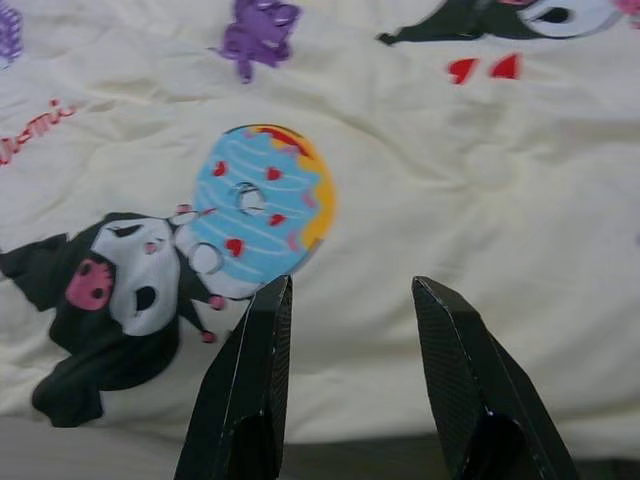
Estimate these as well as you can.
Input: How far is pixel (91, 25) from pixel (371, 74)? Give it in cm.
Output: Roughly 36.1 centimeters in a straight line.
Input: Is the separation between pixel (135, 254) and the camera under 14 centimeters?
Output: No
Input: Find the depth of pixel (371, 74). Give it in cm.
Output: About 33.2 centimeters.
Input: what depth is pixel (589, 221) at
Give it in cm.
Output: Around 24.2 centimeters.
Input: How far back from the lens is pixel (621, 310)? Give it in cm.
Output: 23.9 centimeters.
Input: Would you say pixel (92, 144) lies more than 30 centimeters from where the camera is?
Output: Yes
